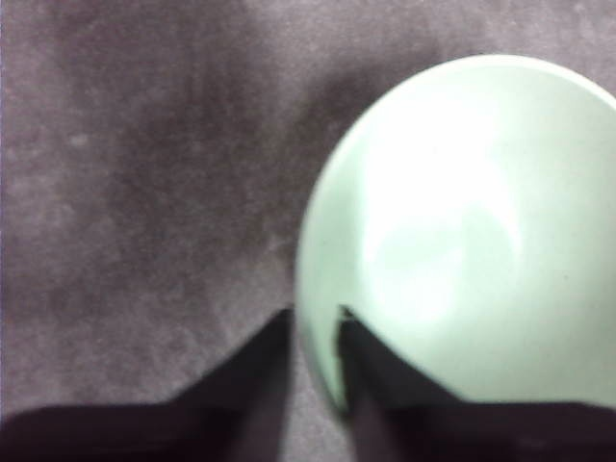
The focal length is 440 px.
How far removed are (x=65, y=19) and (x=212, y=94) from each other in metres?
0.060

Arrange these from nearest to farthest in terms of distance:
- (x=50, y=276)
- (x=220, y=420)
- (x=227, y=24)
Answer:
(x=220, y=420), (x=50, y=276), (x=227, y=24)

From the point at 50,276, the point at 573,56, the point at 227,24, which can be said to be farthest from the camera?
the point at 573,56

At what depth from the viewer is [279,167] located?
181mm

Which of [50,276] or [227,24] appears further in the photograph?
[227,24]

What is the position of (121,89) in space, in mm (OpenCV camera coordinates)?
(-74, -55, 169)

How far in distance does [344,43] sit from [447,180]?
7.5cm

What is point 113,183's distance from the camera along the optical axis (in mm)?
166

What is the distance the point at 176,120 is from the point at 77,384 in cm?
10.5

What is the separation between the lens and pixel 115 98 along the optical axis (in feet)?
0.552

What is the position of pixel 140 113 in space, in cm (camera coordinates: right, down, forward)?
(-6.8, -4.6, 17.0)

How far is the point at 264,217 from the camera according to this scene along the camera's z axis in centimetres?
17.9

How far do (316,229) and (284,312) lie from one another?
25 millimetres

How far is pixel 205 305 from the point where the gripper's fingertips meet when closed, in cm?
5.7

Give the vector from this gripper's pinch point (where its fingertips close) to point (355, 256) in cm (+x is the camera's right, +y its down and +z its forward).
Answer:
(1.6, -1.7, 3.4)

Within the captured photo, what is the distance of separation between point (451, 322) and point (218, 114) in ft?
0.419

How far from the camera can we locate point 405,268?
17.9 cm

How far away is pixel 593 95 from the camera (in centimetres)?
14.7

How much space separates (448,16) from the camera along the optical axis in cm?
20.4

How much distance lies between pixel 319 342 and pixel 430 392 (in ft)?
0.143

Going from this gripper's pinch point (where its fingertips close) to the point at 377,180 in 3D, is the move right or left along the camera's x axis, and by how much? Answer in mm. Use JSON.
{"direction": "right", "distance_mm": 23}

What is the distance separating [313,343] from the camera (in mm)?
116

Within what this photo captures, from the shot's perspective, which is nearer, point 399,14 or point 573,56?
point 399,14

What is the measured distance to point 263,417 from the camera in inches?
3.47

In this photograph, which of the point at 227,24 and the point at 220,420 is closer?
the point at 220,420

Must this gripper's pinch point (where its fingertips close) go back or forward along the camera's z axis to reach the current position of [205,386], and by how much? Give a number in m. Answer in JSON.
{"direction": "back", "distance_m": 0.048}

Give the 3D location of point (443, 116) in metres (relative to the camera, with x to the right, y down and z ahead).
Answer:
(0.045, -0.041, 0.155)
